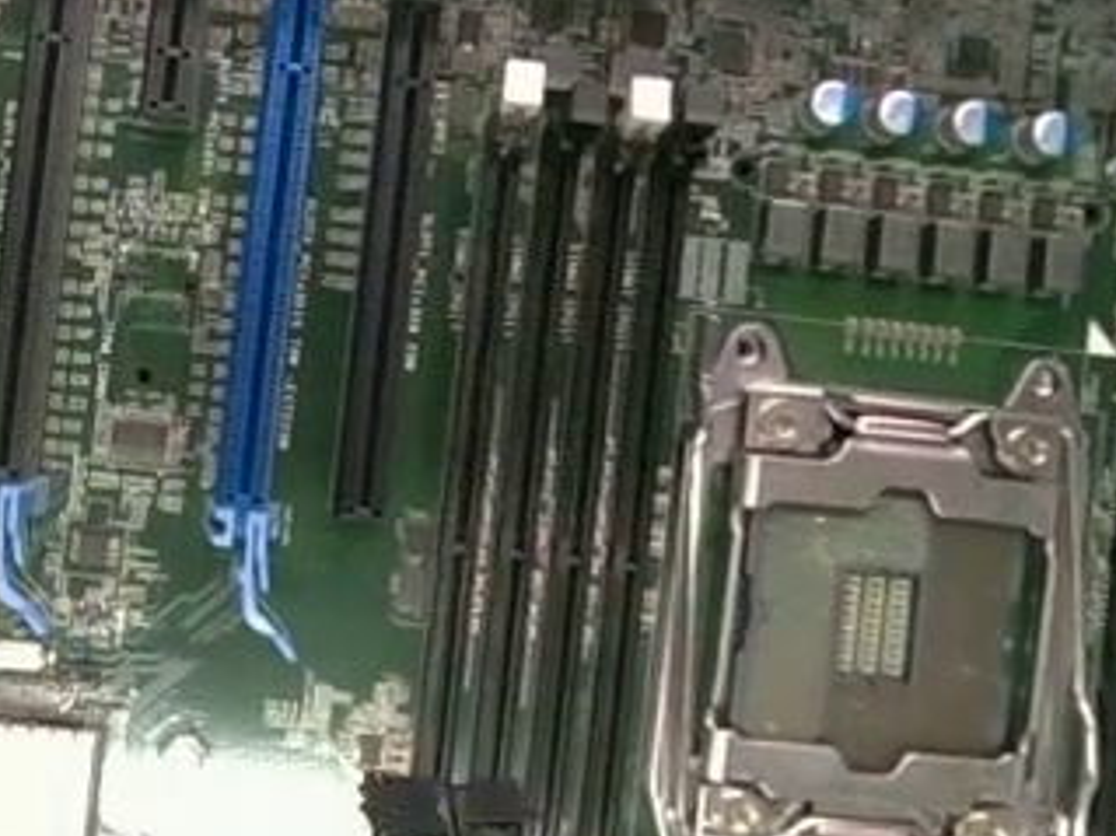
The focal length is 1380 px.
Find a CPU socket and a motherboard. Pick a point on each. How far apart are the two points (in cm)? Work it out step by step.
CPU socket: pixel (865, 652), depth ≈ 24.7 cm
Motherboard: pixel (267, 267), depth ≈ 23.8 cm
Gap in the image plane ≈ 12.7 cm
Depth gap = 24.7 - 23.8 = 0.9 cm
Total distance = √(gap in the image plane² + depth gap²) = √(12.7² + 0.9²) = 12.7 cm
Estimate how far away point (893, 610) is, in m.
0.25
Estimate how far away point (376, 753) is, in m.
0.24
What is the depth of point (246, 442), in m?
0.23
